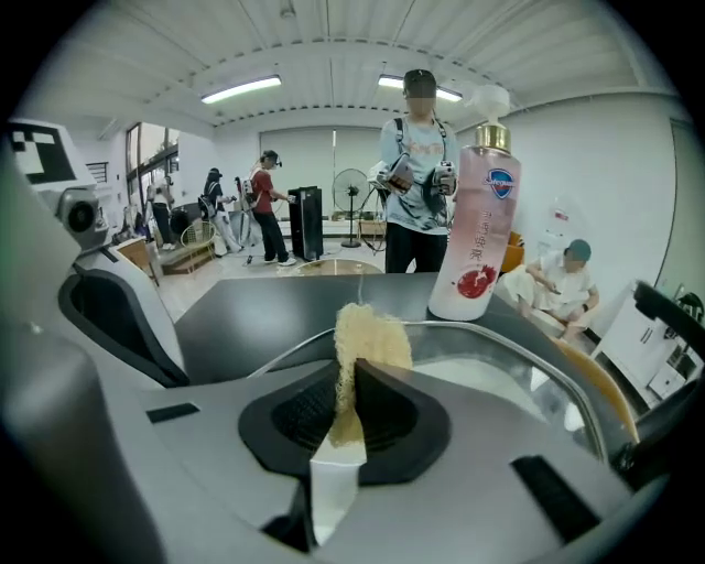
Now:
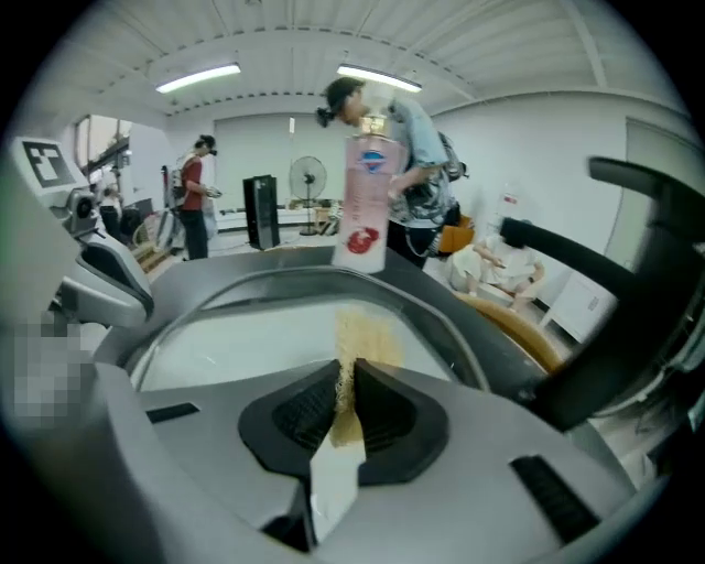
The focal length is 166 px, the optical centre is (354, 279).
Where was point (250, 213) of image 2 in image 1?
[295, 222]
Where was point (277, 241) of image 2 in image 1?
[320, 252]
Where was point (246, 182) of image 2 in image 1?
[291, 192]
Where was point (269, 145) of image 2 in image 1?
[313, 158]
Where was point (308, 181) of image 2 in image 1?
[352, 193]
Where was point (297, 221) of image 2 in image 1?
[340, 233]
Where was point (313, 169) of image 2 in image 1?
[356, 181]
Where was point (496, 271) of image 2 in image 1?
[549, 296]
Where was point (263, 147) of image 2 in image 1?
[308, 159]
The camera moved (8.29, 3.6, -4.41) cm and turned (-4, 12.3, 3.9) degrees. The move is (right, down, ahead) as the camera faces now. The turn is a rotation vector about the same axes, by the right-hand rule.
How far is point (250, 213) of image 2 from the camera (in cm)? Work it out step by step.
Same point in image 1: (295, 222)
Lens distortion: too large to triangulate
Estimated depth ≈ 213.4 cm
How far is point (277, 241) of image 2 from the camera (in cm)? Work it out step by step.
Same point in image 1: (320, 252)
Lens distortion: small
Without the rotation = (320, 252) rotated by (4, -12.3, -3.9) degrees = (277, 241)
Shift in x = 277 - 277 = 0 px, too small to triangulate
Estimated depth ≈ 234.3 cm
